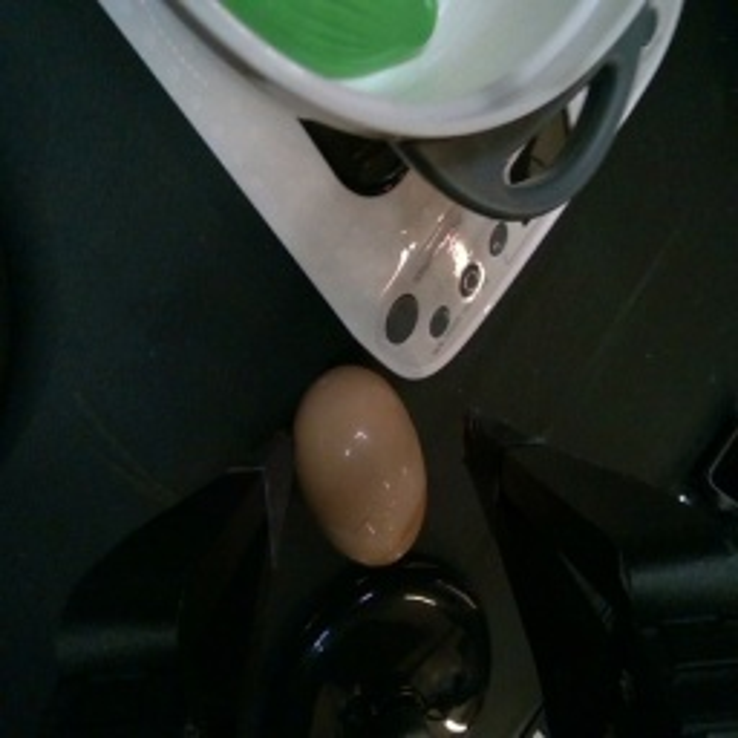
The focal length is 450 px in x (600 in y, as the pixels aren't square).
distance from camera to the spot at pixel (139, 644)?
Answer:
2.7 inches.
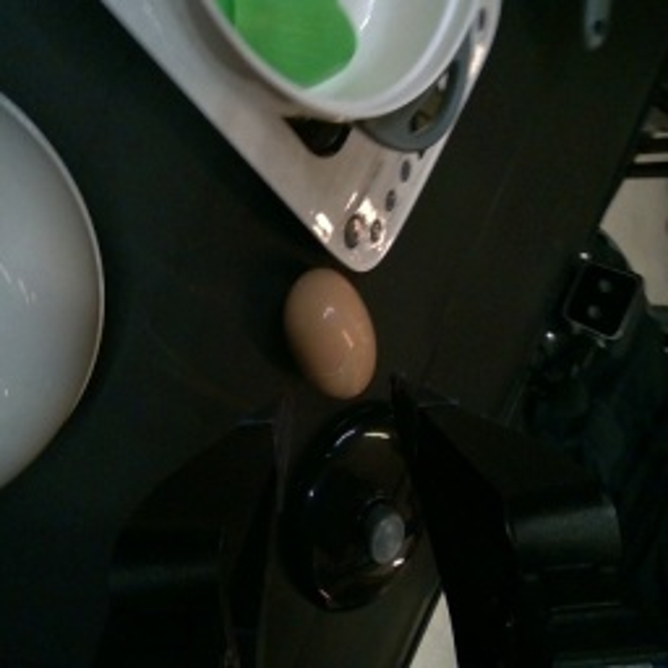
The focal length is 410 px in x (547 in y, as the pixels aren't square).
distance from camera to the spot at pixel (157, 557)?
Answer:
2.7 inches.
